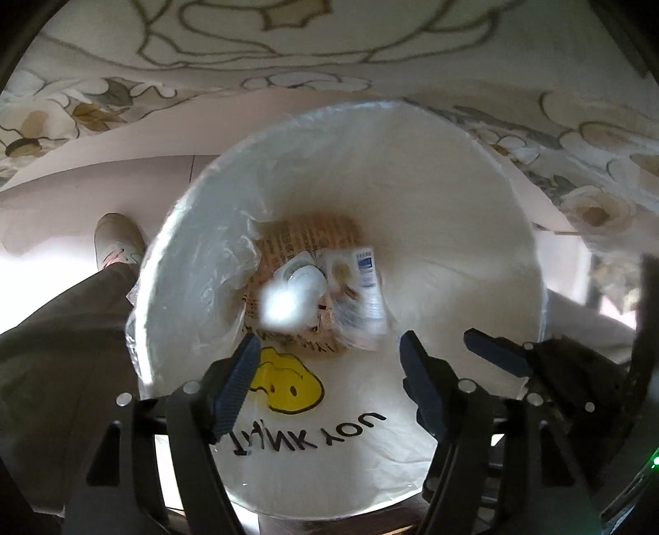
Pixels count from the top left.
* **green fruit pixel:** No green fruit visible
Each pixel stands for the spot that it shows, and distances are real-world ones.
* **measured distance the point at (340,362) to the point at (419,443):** 16.4 centimetres
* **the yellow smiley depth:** 25.0 centimetres
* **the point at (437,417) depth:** 6.7 centimetres
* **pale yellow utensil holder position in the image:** Not in frame
